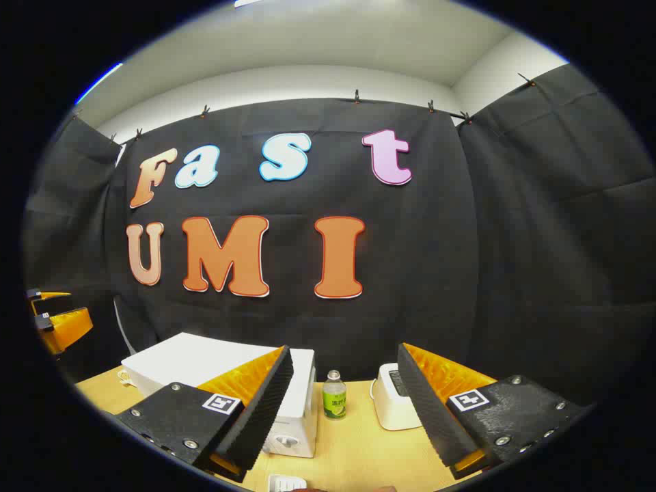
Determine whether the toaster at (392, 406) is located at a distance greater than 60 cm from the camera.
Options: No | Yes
No
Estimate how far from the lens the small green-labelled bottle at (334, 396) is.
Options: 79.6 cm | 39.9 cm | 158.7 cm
39.9 cm
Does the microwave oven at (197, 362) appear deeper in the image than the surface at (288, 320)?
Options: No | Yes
No
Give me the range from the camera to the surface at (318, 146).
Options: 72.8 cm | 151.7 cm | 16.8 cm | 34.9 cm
72.8 cm
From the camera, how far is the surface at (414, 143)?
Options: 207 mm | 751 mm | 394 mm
751 mm
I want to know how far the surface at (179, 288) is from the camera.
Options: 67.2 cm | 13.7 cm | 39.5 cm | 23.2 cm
67.2 cm
